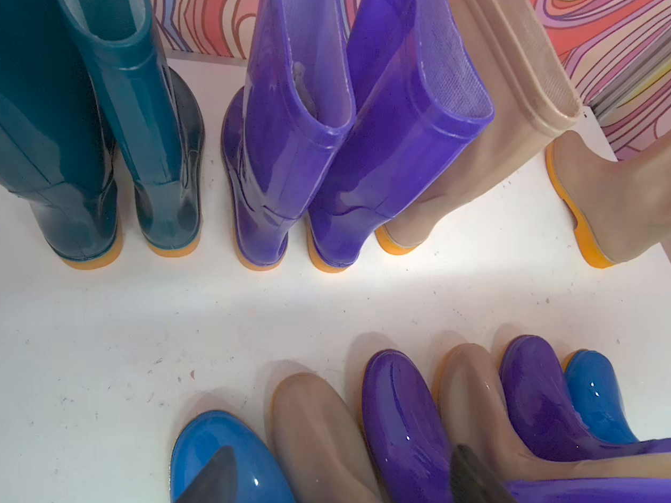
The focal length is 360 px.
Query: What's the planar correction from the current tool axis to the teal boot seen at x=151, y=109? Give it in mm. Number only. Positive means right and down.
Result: -107, -71
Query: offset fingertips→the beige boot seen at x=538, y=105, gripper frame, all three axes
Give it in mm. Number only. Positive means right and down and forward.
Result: 134, -69, 202
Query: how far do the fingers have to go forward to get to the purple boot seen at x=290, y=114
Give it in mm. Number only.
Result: 135
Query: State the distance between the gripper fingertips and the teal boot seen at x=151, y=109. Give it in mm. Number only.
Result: 200
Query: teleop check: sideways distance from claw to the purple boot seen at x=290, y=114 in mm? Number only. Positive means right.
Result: -27
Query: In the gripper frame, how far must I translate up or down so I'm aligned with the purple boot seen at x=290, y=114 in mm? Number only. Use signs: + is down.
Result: -70
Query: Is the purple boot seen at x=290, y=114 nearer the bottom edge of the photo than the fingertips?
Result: no
